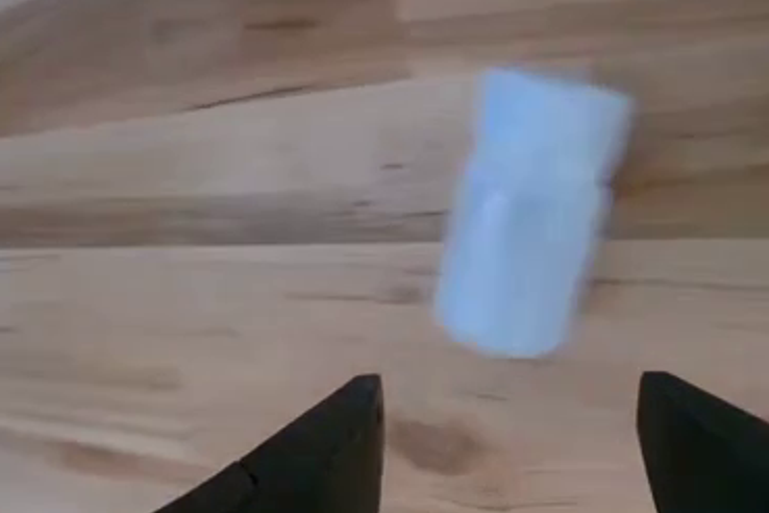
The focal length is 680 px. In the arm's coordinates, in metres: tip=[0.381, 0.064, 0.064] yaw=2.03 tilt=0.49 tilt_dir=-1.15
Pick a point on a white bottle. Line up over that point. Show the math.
White bottle: at (553, 124)
Spot straight below the gripper: (633, 274)
Gap right in the picture ≈ -0.013 m
Gap up in the picture ≈ 0.039 m
Picture right, in the arm's axes = (cos(yaw), sin(yaw)) = (cos(2.03), sin(2.03)) = (-0.443, 0.896)
Picture up, in the arm's axes = (-sin(yaw), cos(yaw)) = (-0.896, -0.443)
Move = gap right × picture right + gap up × picture up = -0.013 × (-0.443, 0.896) + 0.039 × (-0.896, -0.443) = (-0.029, -0.029) m
New position = tip + move = (0.381, 0.064) + (-0.029, -0.029) = (0.352, 0.035) m
Distance to move = √((-0.029)² + (-0.029)²) = 0.041 m
Already lined up (within 0.02 m)? 0.041 ≥ 0.02, so no
